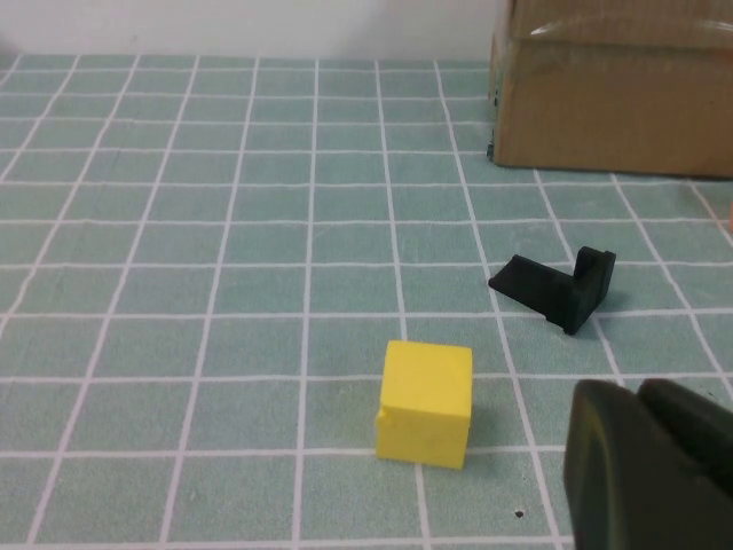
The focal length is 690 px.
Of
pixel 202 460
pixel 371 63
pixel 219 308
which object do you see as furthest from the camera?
pixel 371 63

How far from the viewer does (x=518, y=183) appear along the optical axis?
438mm

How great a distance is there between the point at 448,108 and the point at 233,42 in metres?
0.19

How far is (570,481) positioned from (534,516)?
160mm

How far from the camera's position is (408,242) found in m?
0.39

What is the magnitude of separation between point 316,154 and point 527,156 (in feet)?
0.45

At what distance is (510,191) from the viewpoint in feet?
1.42

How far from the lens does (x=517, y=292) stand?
0.35m

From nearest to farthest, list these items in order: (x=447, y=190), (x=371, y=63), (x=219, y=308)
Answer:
(x=219, y=308) < (x=447, y=190) < (x=371, y=63)

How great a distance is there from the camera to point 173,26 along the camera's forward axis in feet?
1.86

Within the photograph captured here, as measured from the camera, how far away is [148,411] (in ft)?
0.99

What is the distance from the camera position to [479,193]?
1.410 feet

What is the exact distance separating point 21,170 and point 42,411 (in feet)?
0.69

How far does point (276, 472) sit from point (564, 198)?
0.25m

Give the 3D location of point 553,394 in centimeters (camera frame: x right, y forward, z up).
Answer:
(8.5, 30.9, -4.6)

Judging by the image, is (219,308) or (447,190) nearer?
(219,308)

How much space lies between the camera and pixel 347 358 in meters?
0.33

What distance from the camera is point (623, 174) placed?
1.460ft

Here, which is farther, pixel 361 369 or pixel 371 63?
pixel 371 63

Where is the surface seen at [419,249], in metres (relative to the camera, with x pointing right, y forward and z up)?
(0.032, 0.387, 0.023)

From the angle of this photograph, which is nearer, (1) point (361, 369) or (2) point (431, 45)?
(1) point (361, 369)

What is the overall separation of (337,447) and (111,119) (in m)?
0.33

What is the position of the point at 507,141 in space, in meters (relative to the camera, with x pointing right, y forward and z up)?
(0.091, 0.438, 0.094)
